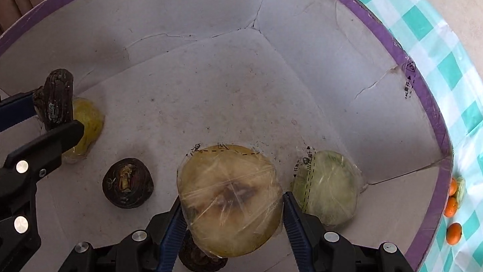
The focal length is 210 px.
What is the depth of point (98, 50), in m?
0.147
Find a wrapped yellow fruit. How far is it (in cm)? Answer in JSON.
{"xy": [90, 122], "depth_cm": 14.8}
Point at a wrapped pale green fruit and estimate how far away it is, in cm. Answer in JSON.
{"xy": [326, 188], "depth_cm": 14.5}
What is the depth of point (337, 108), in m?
0.197
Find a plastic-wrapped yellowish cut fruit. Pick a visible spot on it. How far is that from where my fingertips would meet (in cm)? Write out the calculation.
Where the fingertips would meet: pixel (237, 203), depth ≈ 12.9 cm
Plastic-wrapped yellowish cut fruit: pixel (231, 175), depth ≈ 10.6 cm
Forward = object depth − fingertip depth = 10.6 − 12.9 = -2.3 cm
Right of the fingertips ≈ -0.4 cm
Down from the fingertips ≈ -2.1 cm
Straight-line distance = √(forward² + right² + down²) = √((-2.3)² + (-0.4)² + (-2.1)²) = 3.1 cm
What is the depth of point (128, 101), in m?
0.180
